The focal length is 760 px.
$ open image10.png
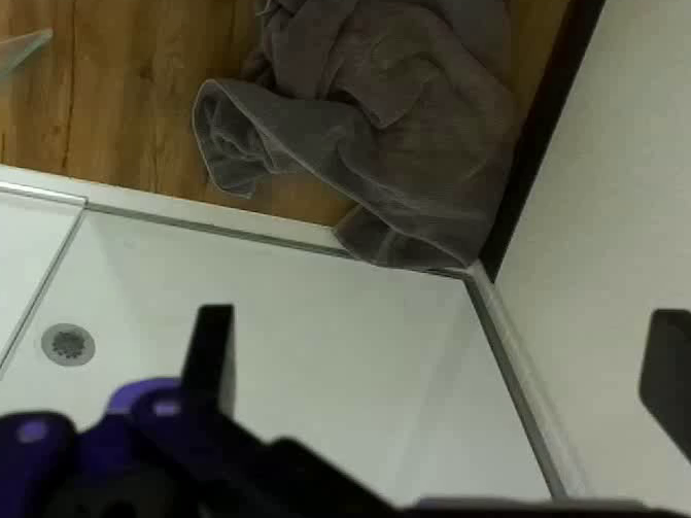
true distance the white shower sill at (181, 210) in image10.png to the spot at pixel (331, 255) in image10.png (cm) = 31
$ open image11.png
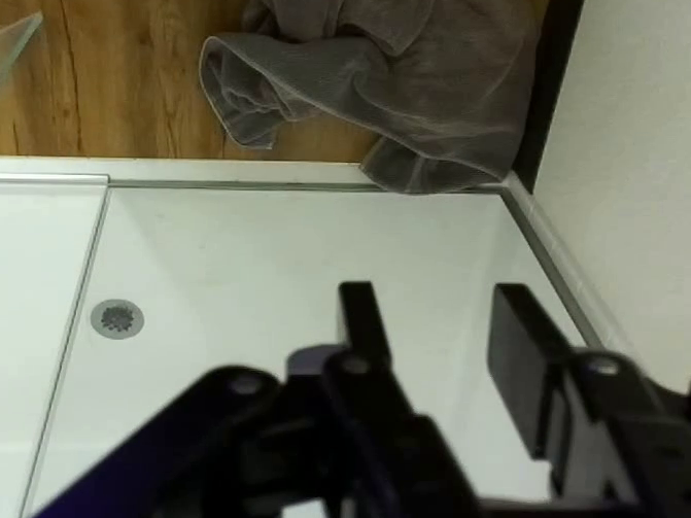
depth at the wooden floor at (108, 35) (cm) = 124
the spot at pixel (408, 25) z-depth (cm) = 127
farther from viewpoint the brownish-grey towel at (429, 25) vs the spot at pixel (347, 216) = spot at pixel (347, 216)
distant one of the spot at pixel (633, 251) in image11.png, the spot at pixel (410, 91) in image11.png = spot at pixel (410, 91) in image11.png
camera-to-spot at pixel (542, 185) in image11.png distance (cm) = 143
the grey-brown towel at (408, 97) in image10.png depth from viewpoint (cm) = 132
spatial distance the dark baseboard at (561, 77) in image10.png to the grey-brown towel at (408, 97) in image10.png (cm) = 27
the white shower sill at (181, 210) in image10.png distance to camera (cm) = 145
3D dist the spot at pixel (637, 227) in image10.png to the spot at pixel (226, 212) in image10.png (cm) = 77
